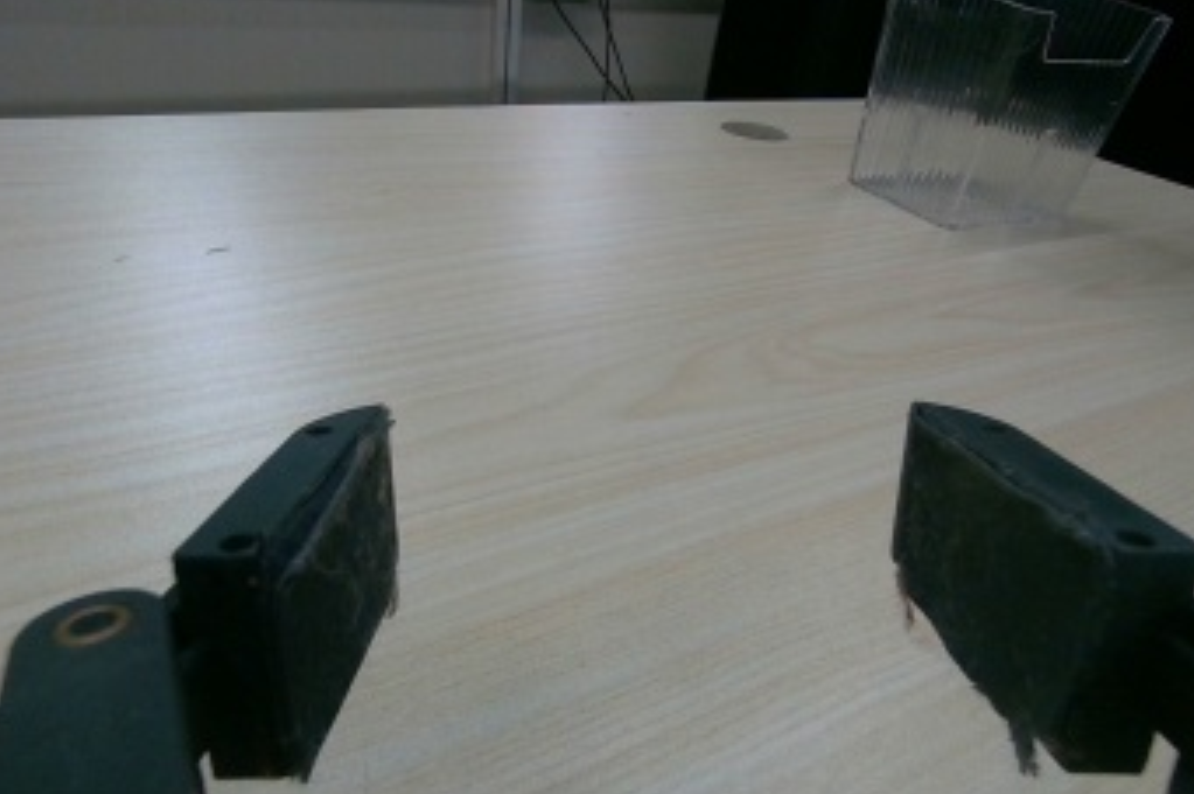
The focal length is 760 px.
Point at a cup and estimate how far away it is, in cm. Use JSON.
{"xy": [1003, 92], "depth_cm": 36.7}
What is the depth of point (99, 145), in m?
0.358
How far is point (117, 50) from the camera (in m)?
1.186
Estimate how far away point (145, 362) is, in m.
0.218
